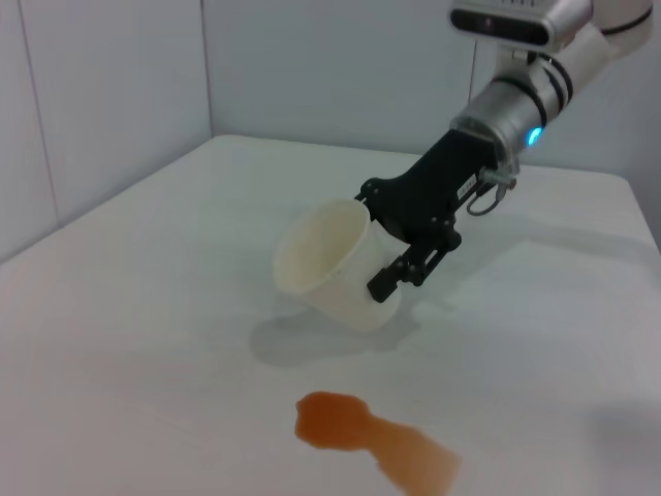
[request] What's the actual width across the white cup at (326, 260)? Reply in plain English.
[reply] Somewhere near 0.074 meters.
